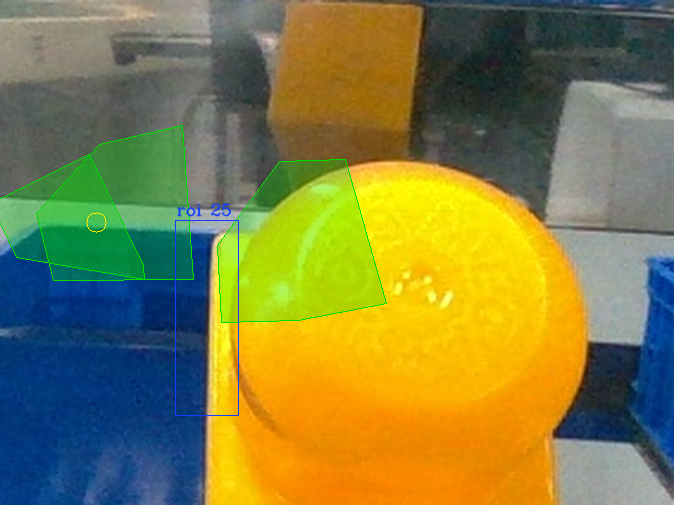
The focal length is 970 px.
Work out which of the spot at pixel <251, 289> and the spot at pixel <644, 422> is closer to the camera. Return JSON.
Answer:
{"estimate": "spot at pixel <251, 289>"}
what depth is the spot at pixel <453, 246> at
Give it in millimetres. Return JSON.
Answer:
{"estimate_mm": 67}
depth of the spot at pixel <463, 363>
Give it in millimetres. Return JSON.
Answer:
{"estimate_mm": 63}
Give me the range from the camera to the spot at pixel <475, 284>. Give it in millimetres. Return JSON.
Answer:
{"estimate_mm": 66}
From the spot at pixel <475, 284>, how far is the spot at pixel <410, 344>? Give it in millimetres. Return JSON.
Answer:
{"estimate_mm": 6}
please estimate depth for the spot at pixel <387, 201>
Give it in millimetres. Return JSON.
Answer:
{"estimate_mm": 68}
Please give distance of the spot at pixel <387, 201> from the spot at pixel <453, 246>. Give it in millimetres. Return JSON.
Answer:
{"estimate_mm": 6}
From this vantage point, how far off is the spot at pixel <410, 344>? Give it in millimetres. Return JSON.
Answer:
{"estimate_mm": 63}
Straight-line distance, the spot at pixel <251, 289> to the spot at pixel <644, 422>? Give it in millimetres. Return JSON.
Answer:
{"estimate_mm": 1012}
